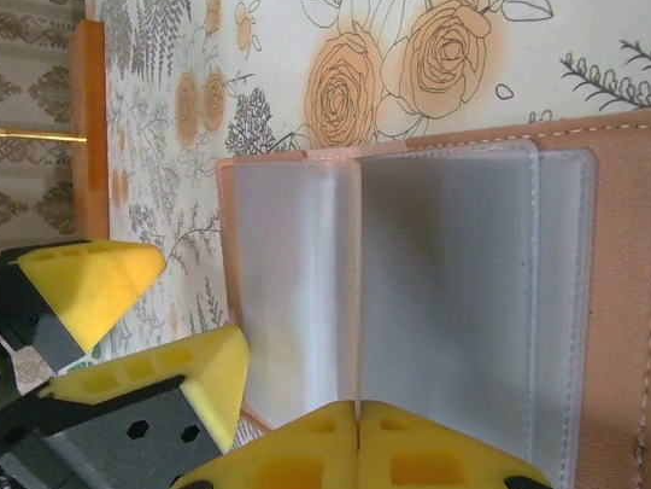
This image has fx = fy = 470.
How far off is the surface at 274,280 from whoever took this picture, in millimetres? 170 mm
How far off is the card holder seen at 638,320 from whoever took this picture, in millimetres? 72 mm
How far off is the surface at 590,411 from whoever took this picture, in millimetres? 80 mm
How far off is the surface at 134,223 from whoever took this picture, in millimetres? 386 mm
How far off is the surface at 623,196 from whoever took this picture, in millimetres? 72 mm
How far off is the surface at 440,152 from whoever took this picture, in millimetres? 105 mm
